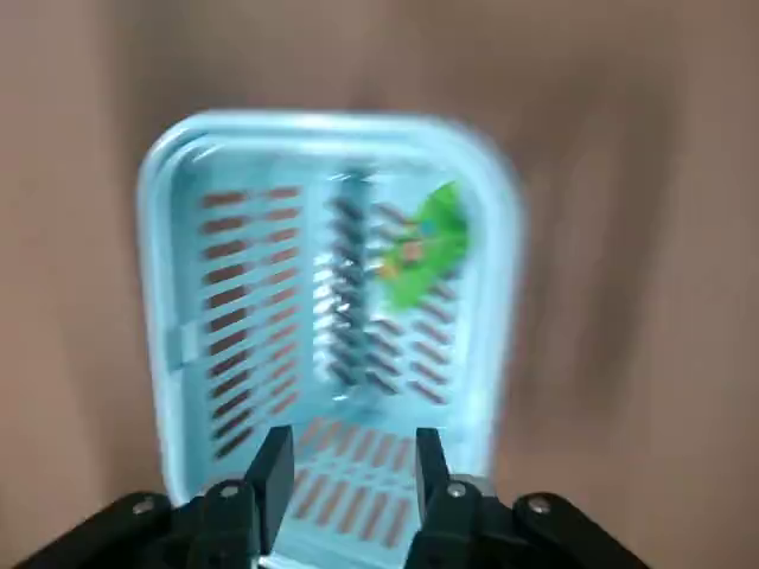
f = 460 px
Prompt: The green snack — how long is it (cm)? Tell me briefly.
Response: About 10.6 centimeters, I think.

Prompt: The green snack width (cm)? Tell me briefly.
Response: Approximately 5.1 centimeters.

